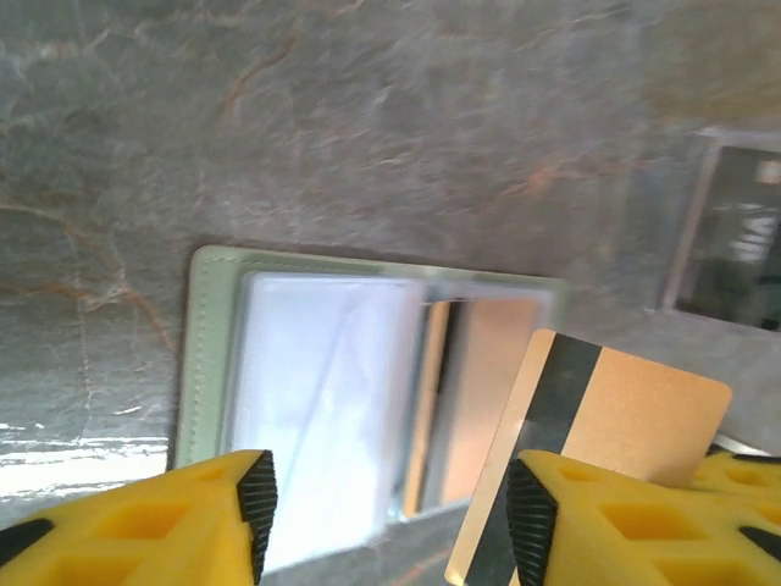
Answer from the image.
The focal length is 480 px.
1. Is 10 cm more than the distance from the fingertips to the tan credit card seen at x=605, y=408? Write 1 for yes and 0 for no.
1
